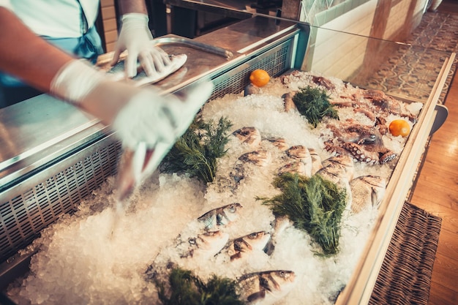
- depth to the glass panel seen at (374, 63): 216 centimeters.
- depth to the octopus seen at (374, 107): 193 centimeters.
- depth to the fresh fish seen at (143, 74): 153 centimeters.
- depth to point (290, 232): 132 centimeters.
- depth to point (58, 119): 130 centimeters.
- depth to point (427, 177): 262 centimeters.
